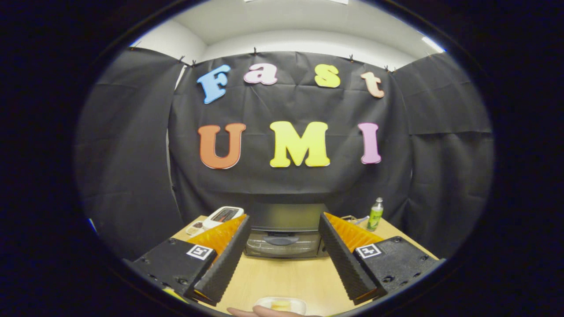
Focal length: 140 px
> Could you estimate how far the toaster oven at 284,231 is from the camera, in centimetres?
~38.7 centimetres
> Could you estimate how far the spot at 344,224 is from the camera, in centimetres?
~11.3 centimetres
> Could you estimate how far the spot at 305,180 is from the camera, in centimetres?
~80.8 centimetres
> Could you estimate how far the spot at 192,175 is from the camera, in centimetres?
~77.2 centimetres
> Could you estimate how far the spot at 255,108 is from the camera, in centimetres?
~83.4 centimetres
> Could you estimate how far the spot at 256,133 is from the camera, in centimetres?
~82.8 centimetres
